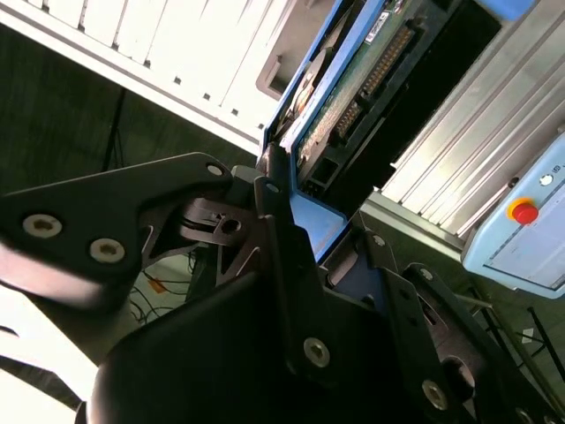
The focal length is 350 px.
Question: I want to know how far the surface at column 500, row 212 is from the camera. (Unit: millimeters) No need to be exact. Say it as you would aloud.
Answer: Four hundred eighty-seven millimetres.

Question: Depth-wise, the surface at column 268, row 368 or the surface at column 385, row 151: which comes first?
Answer: The surface at column 268, row 368.

Question: Estimate the real-world distance between the surface at column 268, row 368 and the surface at column 14, row 92. (Unit: millimeters) No need to be exact. Say it as you would aloud.
Answer: One thousand five hundred twenty-one millimetres.

Question: Give me the direct distance from the surface at column 385, row 151 to the surface at column 500, row 212. (Unit: millimeters) No need to be exact. Say it as you would aloud.
Answer: Four hundred forty-seven millimetres.

Question: Could you estimate how far the surface at column 14, row 92 is from the camera? (Unit: millimeters) No need to be exact. Say it as you would aloud.
Answer: One thousand one hundred ninety-six millimetres.

